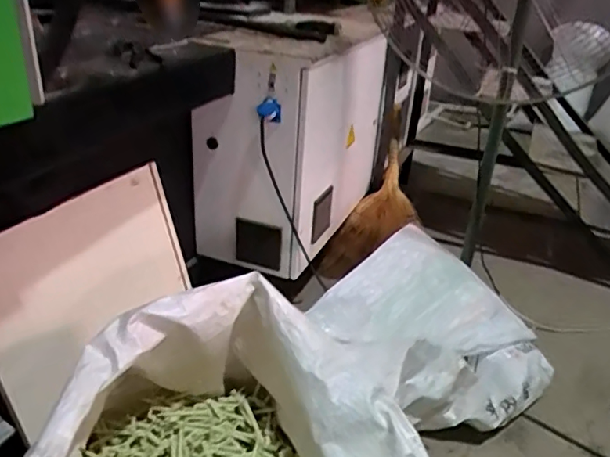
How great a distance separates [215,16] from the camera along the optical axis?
154.3 centimetres

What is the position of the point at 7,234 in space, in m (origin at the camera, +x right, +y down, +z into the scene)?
(-0.524, 0.010, 0.955)

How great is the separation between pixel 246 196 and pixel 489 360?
78.4cm

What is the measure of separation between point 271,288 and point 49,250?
0.445 m

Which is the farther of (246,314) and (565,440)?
(565,440)

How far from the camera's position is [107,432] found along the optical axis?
0.965m

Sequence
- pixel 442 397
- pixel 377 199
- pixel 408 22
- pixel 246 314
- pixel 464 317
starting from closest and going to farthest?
pixel 246 314, pixel 442 397, pixel 464 317, pixel 408 22, pixel 377 199

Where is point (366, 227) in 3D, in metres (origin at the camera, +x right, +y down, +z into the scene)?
(0.227, -0.004, 2.013)

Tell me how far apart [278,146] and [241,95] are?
16.4 centimetres

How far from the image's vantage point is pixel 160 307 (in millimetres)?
872

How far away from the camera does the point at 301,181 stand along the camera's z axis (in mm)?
1461

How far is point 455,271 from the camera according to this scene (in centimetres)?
160.4

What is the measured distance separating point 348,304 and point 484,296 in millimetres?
390

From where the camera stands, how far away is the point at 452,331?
1517 mm

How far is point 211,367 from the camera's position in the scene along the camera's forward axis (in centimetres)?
99.8

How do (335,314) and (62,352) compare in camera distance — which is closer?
(62,352)

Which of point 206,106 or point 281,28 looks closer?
point 206,106

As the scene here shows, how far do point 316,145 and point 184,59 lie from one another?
0.480 m

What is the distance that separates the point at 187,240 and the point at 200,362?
0.678m

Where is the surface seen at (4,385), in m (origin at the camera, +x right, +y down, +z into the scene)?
(-0.562, 0.293, 1.013)

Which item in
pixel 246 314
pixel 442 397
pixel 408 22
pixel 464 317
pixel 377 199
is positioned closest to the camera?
pixel 246 314

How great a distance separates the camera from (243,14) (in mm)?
1725

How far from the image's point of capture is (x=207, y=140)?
1.454 metres
